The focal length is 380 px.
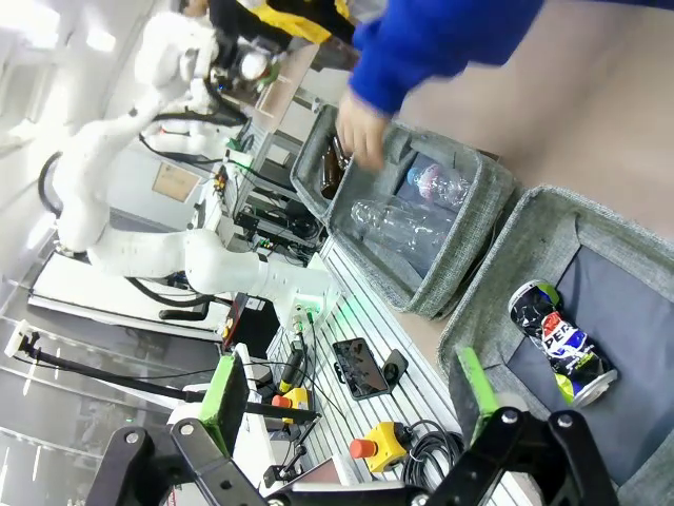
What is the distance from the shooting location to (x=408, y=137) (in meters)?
0.632

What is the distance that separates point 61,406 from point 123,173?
3.646m

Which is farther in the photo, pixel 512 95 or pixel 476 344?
pixel 512 95

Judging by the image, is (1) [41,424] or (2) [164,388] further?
(1) [41,424]

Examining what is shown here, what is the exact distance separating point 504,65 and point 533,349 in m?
0.443

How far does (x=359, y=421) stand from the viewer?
79.3cm

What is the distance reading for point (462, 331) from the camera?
39.7 centimetres

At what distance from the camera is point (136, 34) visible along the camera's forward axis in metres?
3.876

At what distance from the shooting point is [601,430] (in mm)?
275

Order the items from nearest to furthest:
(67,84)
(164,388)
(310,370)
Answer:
(164,388)
(310,370)
(67,84)

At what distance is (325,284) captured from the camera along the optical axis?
1.059 metres

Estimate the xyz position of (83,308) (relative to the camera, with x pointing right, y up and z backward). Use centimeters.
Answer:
(-247.1, -46.3, -312.9)

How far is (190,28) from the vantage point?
67.7 cm

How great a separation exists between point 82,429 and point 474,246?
3364 mm

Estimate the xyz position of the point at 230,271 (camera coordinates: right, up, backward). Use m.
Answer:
(-0.274, -0.027, -0.947)

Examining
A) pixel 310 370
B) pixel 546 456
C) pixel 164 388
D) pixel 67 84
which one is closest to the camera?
pixel 546 456

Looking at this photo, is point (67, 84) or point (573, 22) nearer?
point (573, 22)

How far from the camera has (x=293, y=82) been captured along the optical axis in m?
2.131

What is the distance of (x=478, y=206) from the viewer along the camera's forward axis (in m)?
0.415

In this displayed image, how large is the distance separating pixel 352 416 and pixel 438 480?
0.965ft

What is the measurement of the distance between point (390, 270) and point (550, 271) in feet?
0.887

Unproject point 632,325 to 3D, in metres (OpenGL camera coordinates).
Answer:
(0.278, -0.061, -0.281)

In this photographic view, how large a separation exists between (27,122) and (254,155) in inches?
95.12
